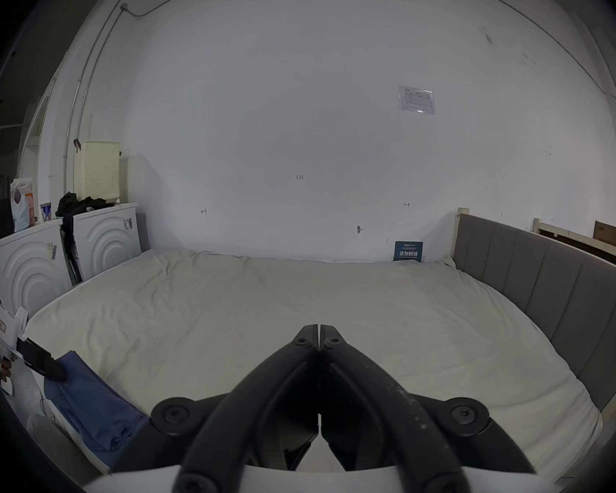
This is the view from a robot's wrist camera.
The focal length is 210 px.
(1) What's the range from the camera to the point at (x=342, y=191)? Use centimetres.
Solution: 110.7 cm
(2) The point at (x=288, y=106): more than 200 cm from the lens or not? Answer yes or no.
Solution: No
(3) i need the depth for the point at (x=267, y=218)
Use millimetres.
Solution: 1199 mm
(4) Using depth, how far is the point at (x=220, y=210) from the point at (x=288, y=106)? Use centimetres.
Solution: 74.5 cm
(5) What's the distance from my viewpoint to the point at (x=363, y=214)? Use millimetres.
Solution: 1125 mm
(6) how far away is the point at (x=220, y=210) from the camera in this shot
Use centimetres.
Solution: 122.6 cm
